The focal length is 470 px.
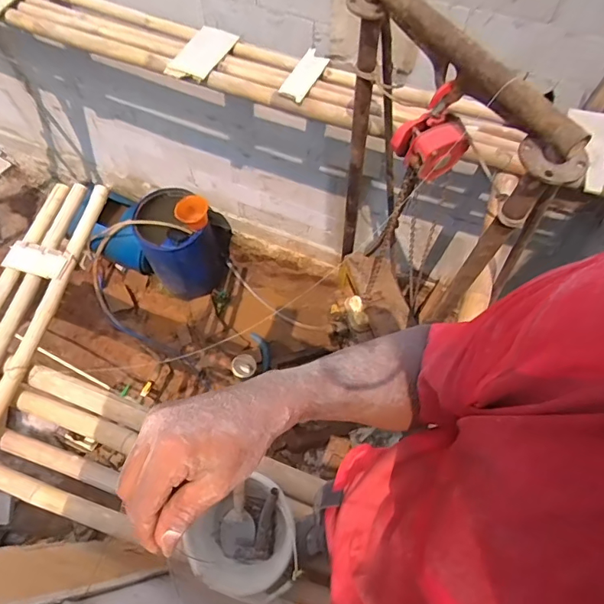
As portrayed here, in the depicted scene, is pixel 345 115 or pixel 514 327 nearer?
pixel 514 327

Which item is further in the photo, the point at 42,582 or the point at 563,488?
the point at 42,582

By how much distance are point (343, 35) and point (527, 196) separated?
5.267 ft

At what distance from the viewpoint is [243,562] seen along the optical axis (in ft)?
4.33

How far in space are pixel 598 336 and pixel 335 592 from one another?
1.292 ft

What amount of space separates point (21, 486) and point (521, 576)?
161.8 cm

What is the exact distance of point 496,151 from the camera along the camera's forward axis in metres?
2.03

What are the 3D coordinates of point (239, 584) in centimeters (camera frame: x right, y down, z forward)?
(-15.7, 70.5, 117.3)

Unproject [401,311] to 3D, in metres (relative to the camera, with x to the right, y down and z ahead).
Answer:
(0.551, 0.056, 2.681)

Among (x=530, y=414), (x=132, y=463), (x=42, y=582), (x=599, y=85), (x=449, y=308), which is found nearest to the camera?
(x=530, y=414)

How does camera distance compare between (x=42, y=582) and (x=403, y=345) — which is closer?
(x=403, y=345)

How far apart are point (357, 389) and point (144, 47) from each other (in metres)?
2.54

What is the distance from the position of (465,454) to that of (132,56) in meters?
2.64

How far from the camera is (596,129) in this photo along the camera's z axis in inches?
81.60

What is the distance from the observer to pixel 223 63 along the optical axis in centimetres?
227.5

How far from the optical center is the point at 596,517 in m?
0.20

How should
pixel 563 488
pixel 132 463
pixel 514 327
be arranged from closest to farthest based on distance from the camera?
pixel 563 488, pixel 514 327, pixel 132 463

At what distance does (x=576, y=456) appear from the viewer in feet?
0.71

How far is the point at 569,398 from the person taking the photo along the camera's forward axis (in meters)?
0.22

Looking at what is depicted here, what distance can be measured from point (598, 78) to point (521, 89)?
1.36m

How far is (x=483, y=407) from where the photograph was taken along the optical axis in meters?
0.27

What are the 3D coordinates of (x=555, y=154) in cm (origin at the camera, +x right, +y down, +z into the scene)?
(56.3, -32.9, 108.1)

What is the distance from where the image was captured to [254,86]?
225.8 cm
